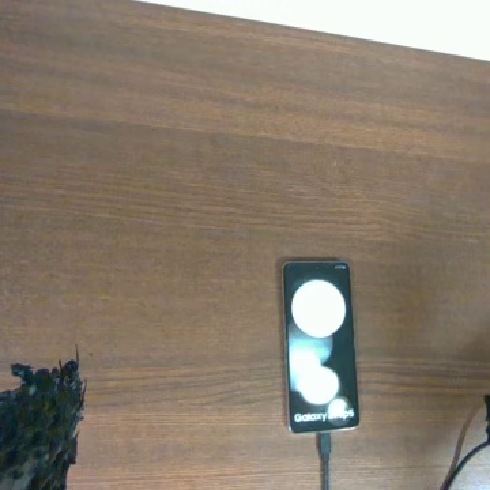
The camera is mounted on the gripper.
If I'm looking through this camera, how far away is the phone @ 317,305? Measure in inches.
about 17.7 inches

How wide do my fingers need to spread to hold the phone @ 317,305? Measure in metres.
about 0.070 metres

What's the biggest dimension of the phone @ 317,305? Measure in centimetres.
about 16.5 centimetres

